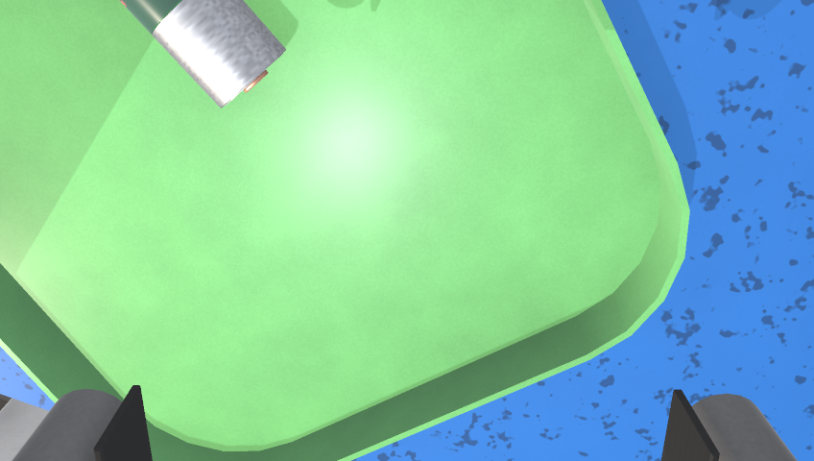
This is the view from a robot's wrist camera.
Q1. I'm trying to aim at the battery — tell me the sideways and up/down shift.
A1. 5.3 centimeters to the left, then 4.6 centimeters up

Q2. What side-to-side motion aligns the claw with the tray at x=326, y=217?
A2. 2.8 centimeters to the left

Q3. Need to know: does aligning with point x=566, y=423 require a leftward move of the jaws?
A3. no

